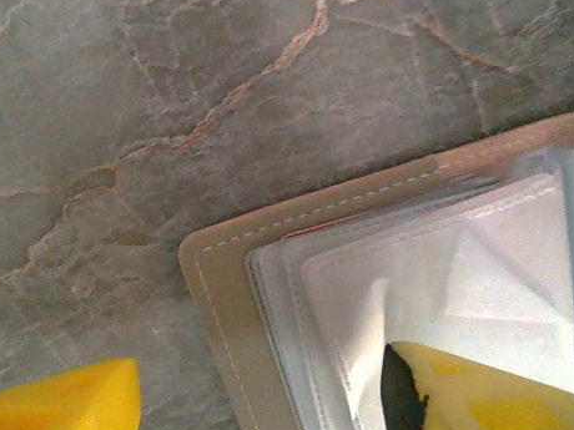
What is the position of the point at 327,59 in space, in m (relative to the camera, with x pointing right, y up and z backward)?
(0.008, 0.032, -0.098)

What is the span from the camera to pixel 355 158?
10.7 cm

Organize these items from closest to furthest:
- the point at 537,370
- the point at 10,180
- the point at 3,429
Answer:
the point at 3,429 < the point at 10,180 < the point at 537,370

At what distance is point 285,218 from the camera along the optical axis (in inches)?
4.24

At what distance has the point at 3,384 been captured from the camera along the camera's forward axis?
0.109 meters

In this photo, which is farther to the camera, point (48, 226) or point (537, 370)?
point (537, 370)

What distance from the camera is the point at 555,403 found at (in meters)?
0.071

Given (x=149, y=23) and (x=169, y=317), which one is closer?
(x=149, y=23)

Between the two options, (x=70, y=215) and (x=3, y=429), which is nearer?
(x=3, y=429)

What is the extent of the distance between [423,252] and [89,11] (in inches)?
3.22

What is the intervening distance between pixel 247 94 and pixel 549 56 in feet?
0.217

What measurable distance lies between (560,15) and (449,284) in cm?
6.2

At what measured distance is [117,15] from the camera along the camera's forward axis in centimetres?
8.8

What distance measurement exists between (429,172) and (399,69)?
0.91 inches

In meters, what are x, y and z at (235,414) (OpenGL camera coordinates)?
(-0.013, -0.049, -0.124)

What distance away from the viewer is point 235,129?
9.9cm

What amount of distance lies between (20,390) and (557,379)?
0.116 m

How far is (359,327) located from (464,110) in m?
0.052

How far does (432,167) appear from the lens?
0.108m

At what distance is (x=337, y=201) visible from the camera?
0.355ft

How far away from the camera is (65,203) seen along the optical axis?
0.098 m

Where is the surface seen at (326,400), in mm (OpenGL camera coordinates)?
(9, -44, -120)

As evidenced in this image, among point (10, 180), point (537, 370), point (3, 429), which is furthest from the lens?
point (537, 370)
